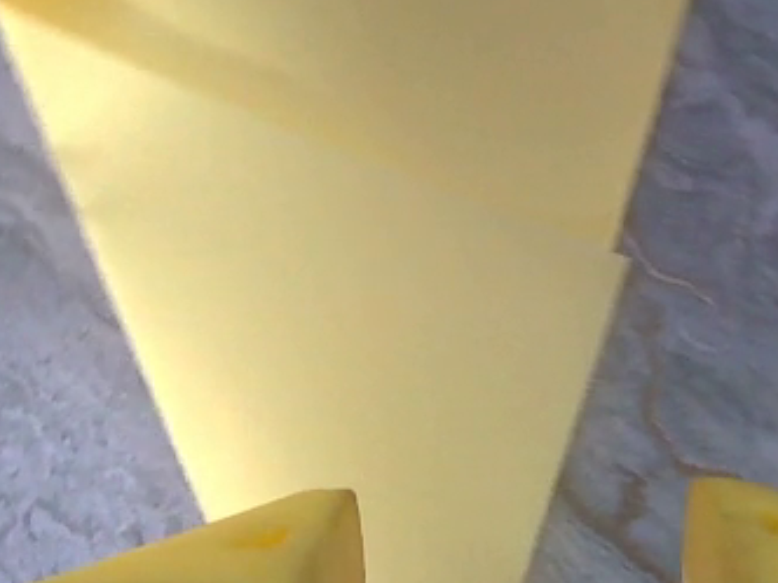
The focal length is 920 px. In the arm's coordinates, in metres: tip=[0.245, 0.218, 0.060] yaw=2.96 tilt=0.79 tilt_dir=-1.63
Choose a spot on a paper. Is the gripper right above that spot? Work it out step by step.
Paper: pixel (347, 125)
Where the gripper would land: (562, 521)
Error right in the picture ~ -0.034 m
Error up in the picture ~ 0.065 m
Picture right, in the arm's axes = (cos(yaw), sin(yaw)) = (cos(2.96), sin(2.96)) = (-0.984, 0.181)
Picture up, in the arm's axes = (-sin(yaw), cos(yaw)) = (-0.181, -0.984)
Move = error right * picture right + error up * picture up = -0.034 * (-0.984, 0.181) + 0.065 * (-0.181, -0.984) = (0.022, -0.070) m
Target = tip + move = (0.245, 0.218) + (0.022, -0.070) = (0.267, 0.148) m
Distance to move = sqrt(0.022**2 + (-0.070)**2) = 0.073 m
Lined up (within 0.02 m)? 0.073 >= 0.02, so no
